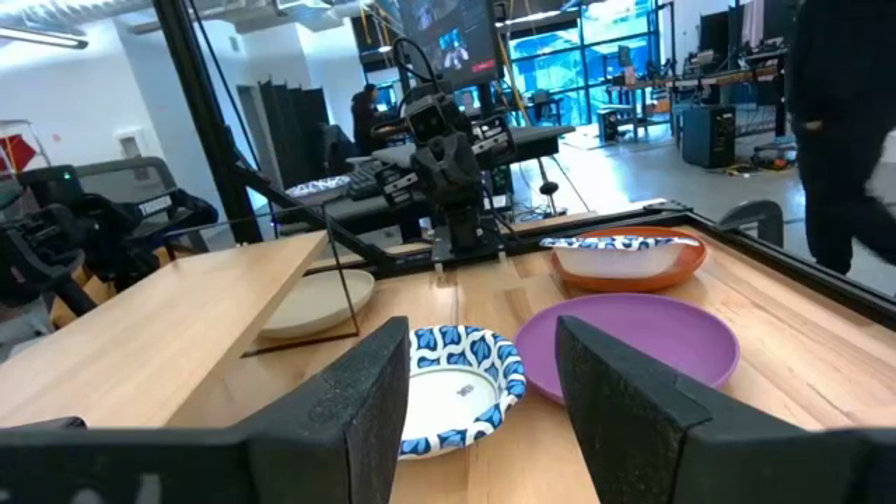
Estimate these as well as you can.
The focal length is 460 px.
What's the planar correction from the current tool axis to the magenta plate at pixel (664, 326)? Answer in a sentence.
Shift 21.0 cm to the right and 17.3 cm down.

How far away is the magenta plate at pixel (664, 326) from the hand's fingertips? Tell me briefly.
approx 40.9 cm

